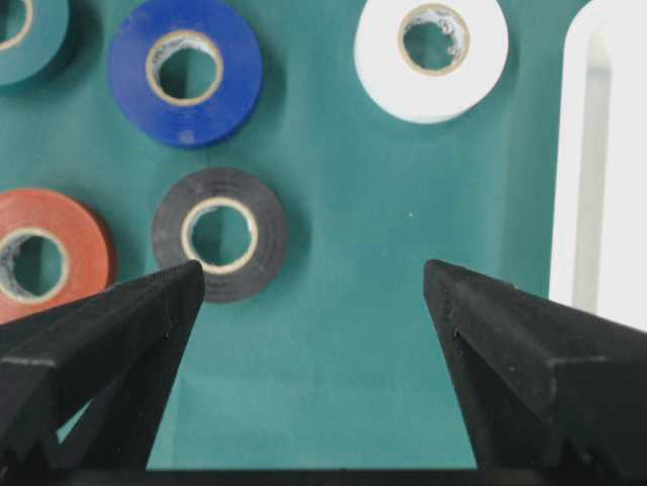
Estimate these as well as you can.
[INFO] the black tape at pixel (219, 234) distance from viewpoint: 13.2 in
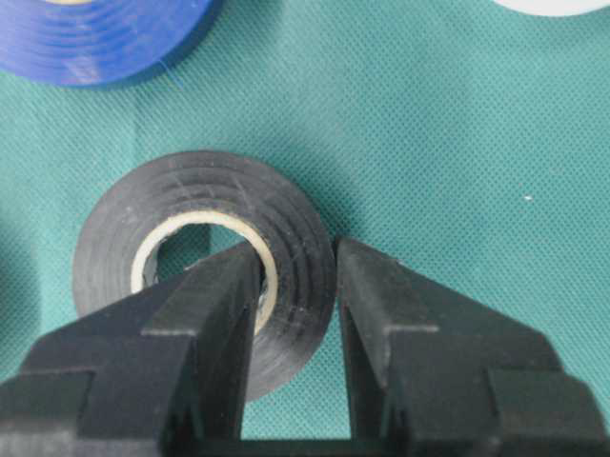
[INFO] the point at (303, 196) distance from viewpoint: 6.4 in
